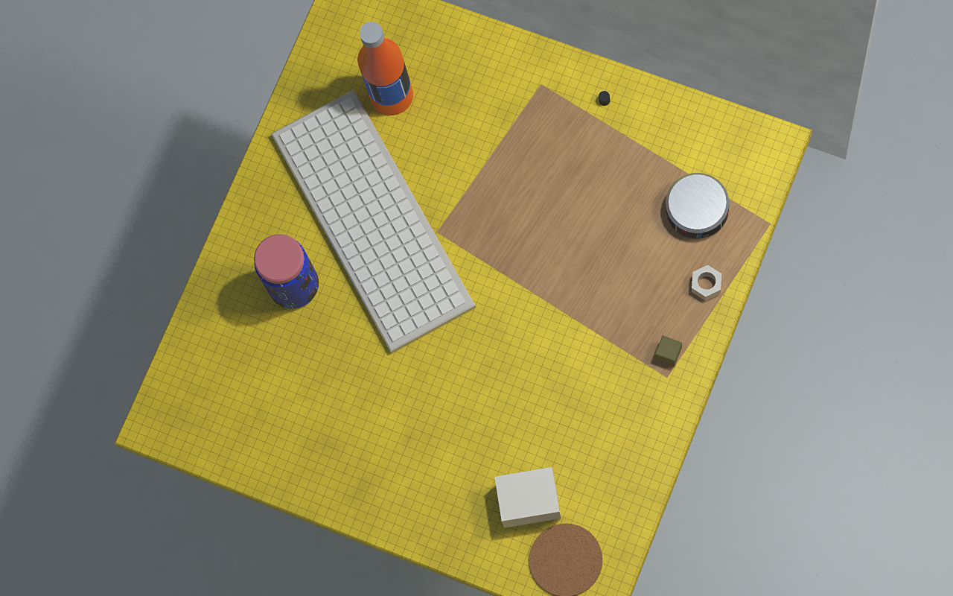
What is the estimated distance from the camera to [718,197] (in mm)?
3202

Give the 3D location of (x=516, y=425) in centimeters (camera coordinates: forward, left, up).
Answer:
(317.7, -5.3, -17.0)

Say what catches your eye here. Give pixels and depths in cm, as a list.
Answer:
- jar [286, 271]: 312.4 cm
- cap [604, 98]: 327.2 cm

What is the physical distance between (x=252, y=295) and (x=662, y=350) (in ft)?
1.855

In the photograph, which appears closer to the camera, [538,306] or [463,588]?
[538,306]

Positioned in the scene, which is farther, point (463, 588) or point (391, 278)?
point (463, 588)

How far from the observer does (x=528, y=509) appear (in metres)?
3.096

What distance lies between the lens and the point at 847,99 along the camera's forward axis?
3.809 metres

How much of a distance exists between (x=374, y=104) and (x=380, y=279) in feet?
0.822

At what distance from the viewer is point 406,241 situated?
3.242 metres

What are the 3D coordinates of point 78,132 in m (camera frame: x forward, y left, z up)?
(4.206, 0.701, 0.290)

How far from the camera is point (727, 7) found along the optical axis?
11.965 feet

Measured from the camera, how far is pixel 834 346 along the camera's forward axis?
3.986m

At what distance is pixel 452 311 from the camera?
10.540 feet

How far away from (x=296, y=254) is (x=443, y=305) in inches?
8.62

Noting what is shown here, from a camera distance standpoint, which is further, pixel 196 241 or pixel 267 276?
pixel 196 241

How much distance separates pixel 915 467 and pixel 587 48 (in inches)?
35.10

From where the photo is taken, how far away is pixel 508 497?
310.2cm
